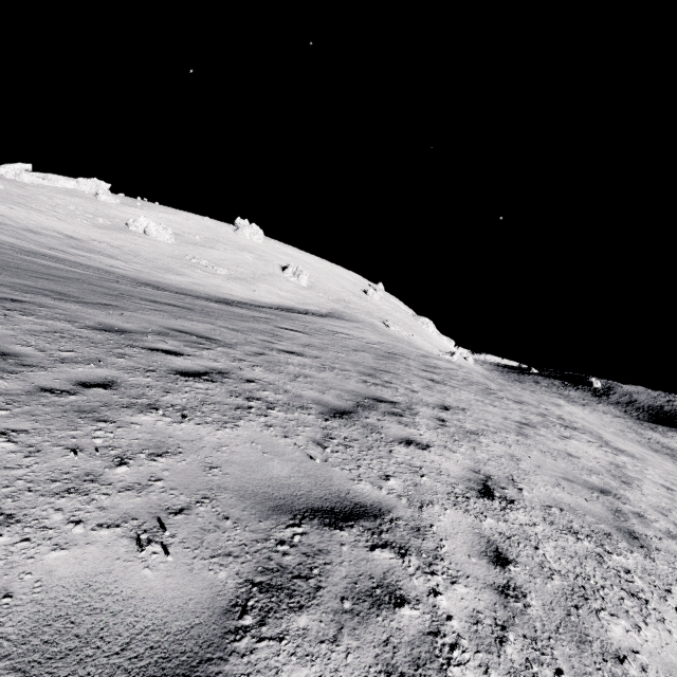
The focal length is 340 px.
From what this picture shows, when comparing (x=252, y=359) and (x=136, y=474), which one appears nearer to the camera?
(x=136, y=474)

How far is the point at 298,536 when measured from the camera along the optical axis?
2.26 m

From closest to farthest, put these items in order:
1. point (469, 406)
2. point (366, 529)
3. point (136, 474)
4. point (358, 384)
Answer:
point (136, 474) → point (366, 529) → point (358, 384) → point (469, 406)

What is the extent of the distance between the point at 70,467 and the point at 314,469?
1867 mm

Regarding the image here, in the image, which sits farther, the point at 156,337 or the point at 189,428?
the point at 156,337

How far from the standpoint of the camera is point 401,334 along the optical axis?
5953 cm

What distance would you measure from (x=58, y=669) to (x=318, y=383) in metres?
5.37

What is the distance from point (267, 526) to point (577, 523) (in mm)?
4045

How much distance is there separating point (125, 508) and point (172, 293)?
62.0ft

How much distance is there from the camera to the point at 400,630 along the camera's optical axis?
1.80 metres

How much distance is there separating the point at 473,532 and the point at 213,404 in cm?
299

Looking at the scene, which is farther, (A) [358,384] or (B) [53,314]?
(A) [358,384]

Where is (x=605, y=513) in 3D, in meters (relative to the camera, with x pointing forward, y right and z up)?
(4.92, 3.88, -2.55)

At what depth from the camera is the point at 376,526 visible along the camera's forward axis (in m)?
2.63

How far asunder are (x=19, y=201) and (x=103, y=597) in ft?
200

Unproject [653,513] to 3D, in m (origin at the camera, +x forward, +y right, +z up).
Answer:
(5.88, 5.46, -3.04)

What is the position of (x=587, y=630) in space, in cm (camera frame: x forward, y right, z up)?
(234, 172, -202)

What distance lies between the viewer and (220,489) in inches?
98.0

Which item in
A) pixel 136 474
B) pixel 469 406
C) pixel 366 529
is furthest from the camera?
pixel 469 406

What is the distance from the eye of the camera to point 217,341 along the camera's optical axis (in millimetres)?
7512

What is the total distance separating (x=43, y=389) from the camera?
3.09m

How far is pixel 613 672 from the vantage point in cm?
206

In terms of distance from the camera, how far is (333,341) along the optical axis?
14.9 meters
